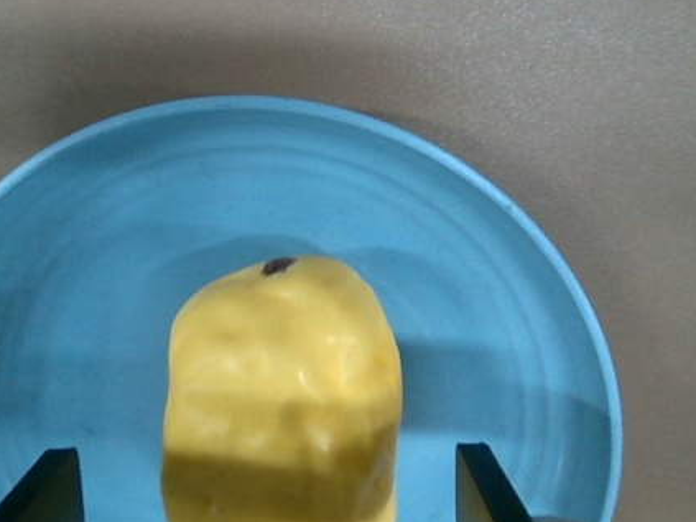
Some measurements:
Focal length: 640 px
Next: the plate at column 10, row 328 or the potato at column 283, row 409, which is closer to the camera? The potato
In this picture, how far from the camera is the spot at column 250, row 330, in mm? ~139 millimetres
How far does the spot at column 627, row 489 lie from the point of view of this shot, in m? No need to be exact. ~0.20 metres
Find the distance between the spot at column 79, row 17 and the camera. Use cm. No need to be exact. ~16 centimetres
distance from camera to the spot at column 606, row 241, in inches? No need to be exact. ~7 inches
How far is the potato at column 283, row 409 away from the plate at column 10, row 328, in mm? ~91 millimetres
